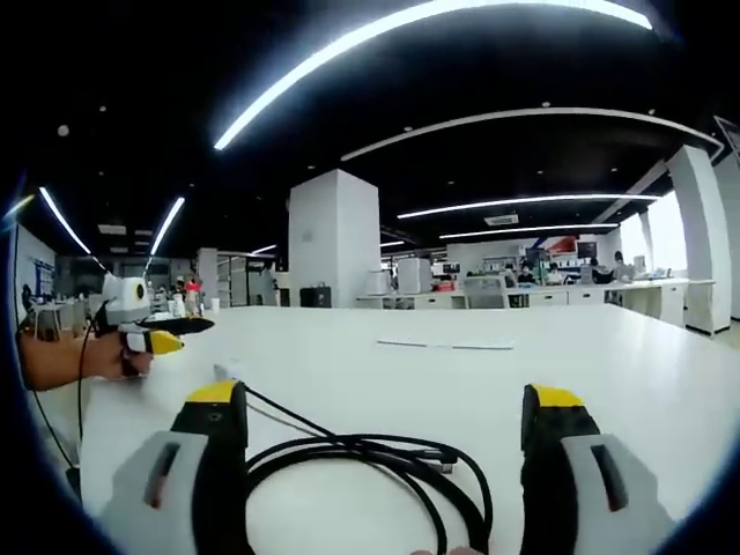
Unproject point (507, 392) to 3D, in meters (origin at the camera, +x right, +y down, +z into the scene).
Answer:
(0.141, 0.127, 0.233)

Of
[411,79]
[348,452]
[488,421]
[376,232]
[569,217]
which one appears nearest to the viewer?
[348,452]

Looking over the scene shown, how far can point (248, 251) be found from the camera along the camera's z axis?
218.72 inches

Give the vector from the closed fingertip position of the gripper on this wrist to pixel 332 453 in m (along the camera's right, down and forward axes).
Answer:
(-0.052, 0.081, 0.027)

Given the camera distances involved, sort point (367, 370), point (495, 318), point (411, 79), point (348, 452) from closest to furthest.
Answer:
point (348, 452) → point (367, 370) → point (495, 318) → point (411, 79)

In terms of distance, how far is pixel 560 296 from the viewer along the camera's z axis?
6.092ft

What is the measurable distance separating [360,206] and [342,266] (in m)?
1.053

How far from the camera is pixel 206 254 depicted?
5.343 metres

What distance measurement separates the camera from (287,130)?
2347 mm

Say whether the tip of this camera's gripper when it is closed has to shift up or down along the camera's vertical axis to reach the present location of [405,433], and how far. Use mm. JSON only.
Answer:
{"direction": "down", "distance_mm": 78}

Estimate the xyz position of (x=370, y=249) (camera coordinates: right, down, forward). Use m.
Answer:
(-0.209, -0.506, 3.777)

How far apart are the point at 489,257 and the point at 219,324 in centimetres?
554.9

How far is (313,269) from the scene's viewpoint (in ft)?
11.077

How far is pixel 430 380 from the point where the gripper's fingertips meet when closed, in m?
0.198

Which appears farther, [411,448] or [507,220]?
[507,220]

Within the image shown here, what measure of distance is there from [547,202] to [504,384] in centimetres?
554.4

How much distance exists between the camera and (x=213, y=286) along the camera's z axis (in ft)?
17.945

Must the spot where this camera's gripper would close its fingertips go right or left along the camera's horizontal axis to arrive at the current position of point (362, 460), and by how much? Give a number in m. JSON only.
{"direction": "left", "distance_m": 0.028}

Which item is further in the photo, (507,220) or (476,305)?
(507,220)

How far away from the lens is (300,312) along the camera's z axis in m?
1.233

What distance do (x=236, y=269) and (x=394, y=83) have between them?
5.849 meters

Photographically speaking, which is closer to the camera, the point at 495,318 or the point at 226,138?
the point at 495,318

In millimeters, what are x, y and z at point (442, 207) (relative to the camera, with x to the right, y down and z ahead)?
(1228, -1564, 4883)

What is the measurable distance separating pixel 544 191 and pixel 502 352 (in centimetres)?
499.1

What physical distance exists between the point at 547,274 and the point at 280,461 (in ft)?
20.549

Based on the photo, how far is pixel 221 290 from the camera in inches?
221.50

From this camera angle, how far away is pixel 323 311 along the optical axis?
4.161 ft
